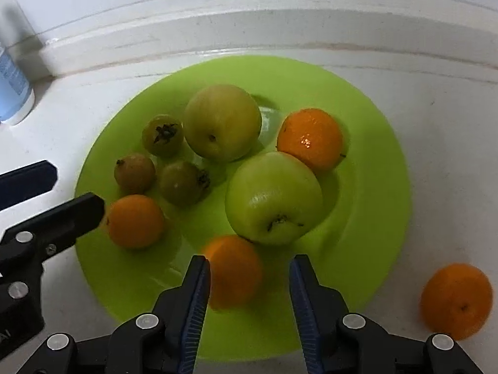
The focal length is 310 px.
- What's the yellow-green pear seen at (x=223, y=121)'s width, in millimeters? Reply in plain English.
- The yellow-green pear seen at (x=223, y=121) has a width of 49 millimeters.
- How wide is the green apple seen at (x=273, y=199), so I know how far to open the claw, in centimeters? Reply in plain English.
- The estimated width of the green apple seen at (x=273, y=199) is 4.8 centimeters.
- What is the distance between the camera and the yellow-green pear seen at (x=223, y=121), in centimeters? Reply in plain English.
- In this image, the depth of the yellow-green pear seen at (x=223, y=121) is roughly 17.3 centimeters.
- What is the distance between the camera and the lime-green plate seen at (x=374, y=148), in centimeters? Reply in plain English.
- The estimated depth of the lime-green plate seen at (x=374, y=148) from the camera is 18.2 centimeters.
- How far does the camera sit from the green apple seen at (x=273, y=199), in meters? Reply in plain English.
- The range from the camera to the green apple seen at (x=273, y=199) is 0.140 meters.
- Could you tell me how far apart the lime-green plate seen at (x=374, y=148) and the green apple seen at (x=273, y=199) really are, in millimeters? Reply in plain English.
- Going straight from the lime-green plate seen at (x=374, y=148) to the green apple seen at (x=273, y=199) covers 85 millimeters.
